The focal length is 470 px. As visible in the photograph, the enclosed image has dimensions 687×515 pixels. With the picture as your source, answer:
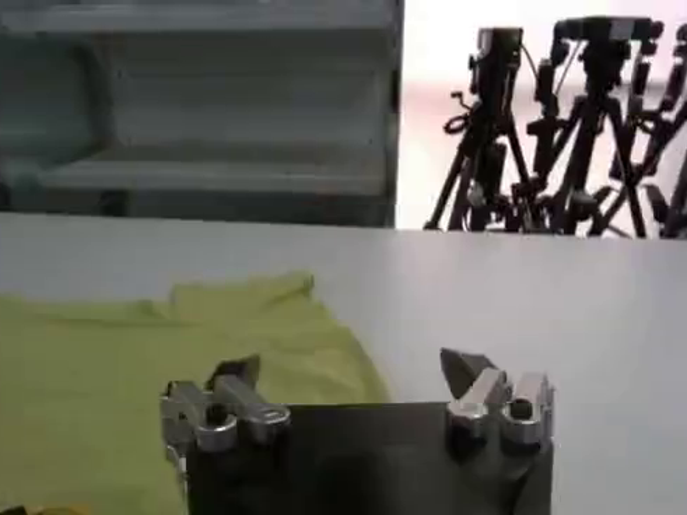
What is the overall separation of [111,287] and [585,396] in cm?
45.8

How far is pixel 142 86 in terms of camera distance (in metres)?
1.429

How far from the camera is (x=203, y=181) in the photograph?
115.5cm

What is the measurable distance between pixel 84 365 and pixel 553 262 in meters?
0.495

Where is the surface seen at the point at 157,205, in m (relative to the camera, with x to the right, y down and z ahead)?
(-0.619, -0.174, 1.540)

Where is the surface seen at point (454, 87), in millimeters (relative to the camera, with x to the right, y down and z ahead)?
(351, -538, 1479)

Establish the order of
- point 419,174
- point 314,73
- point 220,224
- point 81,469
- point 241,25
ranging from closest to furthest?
1. point 81,469
2. point 220,224
3. point 241,25
4. point 314,73
5. point 419,174

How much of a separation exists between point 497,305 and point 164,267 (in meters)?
0.369

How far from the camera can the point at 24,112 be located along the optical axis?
1163mm

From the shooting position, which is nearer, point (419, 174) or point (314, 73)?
point (314, 73)

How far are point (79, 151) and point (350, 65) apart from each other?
0.837 metres

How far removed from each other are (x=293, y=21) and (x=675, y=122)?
997 millimetres

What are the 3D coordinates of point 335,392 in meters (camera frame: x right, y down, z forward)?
(-0.006, 0.099, 0.340)

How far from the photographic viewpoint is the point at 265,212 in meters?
1.504

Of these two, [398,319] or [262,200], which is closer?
[398,319]

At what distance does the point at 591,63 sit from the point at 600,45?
43 mm

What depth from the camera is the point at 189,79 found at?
55.32 inches

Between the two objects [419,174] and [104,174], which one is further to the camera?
[419,174]

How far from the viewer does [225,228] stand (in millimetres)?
653

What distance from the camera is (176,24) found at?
1024mm

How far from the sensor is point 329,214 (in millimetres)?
1486

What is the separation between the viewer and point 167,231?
642 mm

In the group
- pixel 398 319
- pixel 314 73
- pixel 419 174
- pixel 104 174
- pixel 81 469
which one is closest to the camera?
pixel 81 469
